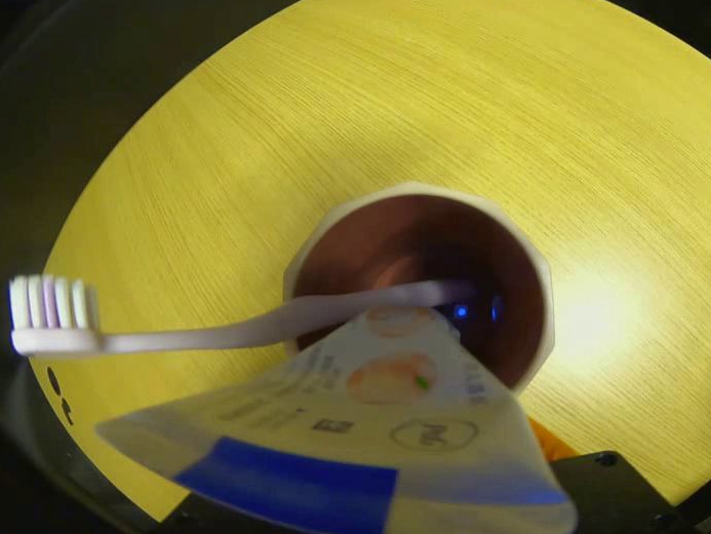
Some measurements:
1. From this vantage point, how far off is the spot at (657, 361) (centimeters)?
14.5 cm.
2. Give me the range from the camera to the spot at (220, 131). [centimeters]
26.3 cm.
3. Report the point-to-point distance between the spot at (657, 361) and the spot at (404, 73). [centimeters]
32.1 cm.
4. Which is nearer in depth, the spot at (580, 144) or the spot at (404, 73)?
The spot at (580, 144).
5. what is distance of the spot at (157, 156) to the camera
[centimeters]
28.3 cm.
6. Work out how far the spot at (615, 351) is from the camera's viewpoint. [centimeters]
15.6 cm.
